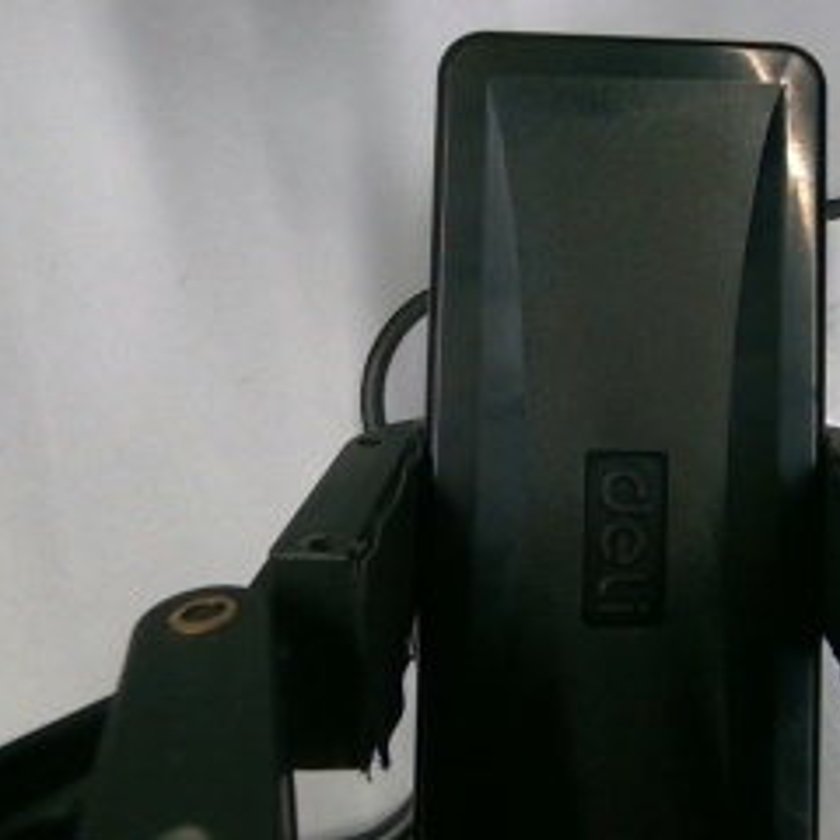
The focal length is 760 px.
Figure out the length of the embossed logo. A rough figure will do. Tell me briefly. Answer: 18 mm, roughly.
